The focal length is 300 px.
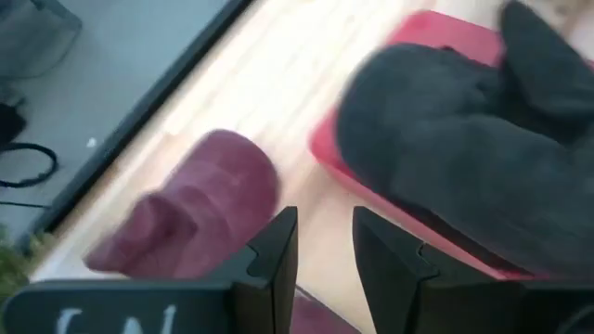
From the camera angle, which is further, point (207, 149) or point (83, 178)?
point (83, 178)

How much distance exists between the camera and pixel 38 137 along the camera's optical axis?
1757 millimetres

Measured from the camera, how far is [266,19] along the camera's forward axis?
1.530 ft

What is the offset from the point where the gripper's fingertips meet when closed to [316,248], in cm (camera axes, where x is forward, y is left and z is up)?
(20.2, -0.7, -6.1)

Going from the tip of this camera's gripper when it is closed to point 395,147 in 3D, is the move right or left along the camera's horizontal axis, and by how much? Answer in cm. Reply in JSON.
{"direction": "right", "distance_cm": 6.7}

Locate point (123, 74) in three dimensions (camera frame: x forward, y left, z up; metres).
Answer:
(1.808, 1.066, 0.581)

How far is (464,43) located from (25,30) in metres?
2.797

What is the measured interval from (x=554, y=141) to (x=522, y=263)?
8.6 centimetres

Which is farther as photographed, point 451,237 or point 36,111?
point 36,111

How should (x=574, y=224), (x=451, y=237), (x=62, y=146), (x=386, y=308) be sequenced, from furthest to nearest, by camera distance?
(x=62, y=146) > (x=451, y=237) > (x=574, y=224) > (x=386, y=308)

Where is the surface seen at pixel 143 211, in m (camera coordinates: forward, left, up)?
(0.306, 0.160, -0.043)

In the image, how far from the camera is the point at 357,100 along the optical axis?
0.273 m

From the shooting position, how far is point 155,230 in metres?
0.308

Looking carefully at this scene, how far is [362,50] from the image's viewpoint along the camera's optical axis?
1.308 ft

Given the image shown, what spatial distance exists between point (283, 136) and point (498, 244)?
24.8 cm

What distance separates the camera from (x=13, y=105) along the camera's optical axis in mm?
1935

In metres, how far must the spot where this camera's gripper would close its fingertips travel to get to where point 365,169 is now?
0.168

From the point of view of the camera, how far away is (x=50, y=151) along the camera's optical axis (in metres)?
1.720

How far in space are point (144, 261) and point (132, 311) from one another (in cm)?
32.5

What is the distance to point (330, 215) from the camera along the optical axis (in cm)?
32.2

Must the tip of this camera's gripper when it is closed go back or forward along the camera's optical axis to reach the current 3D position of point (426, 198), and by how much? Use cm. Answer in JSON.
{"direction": "forward", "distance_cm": 12.0}

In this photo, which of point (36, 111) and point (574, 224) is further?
point (36, 111)

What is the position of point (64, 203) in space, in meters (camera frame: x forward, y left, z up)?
(0.389, 0.307, -0.043)

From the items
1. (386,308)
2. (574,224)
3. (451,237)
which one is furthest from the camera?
(451,237)

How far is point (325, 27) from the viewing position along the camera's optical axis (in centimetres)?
43.2

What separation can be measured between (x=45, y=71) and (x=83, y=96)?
497 mm

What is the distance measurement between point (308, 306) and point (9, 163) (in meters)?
2.229
